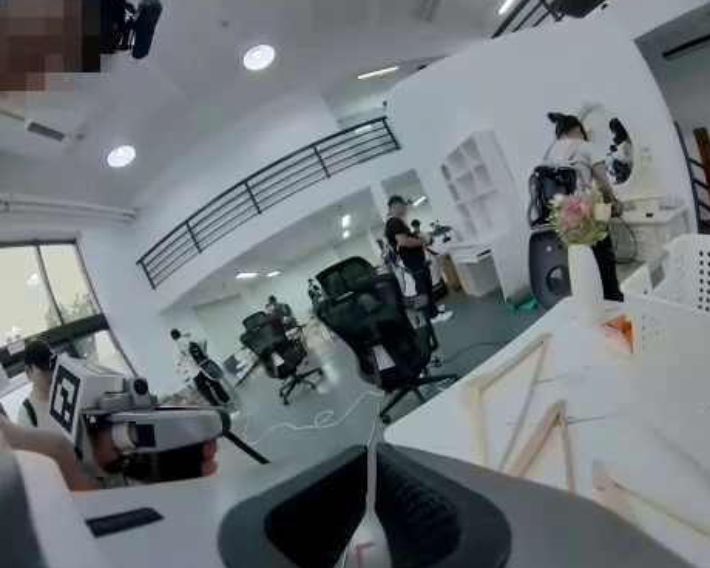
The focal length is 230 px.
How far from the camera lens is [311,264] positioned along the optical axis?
17.465ft

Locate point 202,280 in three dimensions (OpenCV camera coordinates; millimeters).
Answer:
(-3149, -179, 4488)

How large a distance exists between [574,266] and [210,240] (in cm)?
537.0

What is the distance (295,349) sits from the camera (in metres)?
2.676

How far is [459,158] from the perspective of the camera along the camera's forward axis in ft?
8.751

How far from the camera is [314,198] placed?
4.447 m

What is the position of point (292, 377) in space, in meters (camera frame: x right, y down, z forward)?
(-0.851, 1.214, 2.887)

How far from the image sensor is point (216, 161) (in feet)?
14.136

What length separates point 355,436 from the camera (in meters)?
1.508

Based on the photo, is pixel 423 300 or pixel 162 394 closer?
pixel 423 300

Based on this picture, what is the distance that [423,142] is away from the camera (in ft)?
11.558

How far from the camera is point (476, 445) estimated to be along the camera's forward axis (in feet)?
1.005

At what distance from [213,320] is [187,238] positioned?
197.9cm

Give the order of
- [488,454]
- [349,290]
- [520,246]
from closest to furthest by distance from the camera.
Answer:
[488,454]
[349,290]
[520,246]

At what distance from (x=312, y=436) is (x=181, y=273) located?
4542 millimetres

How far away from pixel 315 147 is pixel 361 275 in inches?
166.82

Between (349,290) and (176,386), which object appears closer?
(349,290)

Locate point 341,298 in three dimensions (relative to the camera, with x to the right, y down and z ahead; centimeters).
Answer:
(-6.9, 7.5, 121.4)

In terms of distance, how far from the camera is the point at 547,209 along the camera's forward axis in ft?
3.449

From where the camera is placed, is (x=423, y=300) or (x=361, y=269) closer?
(x=361, y=269)

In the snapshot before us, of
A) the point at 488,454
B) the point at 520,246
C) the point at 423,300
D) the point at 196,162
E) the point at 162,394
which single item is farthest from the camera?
the point at 196,162

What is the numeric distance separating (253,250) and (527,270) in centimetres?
461.2

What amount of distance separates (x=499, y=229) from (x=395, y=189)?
2.783 meters
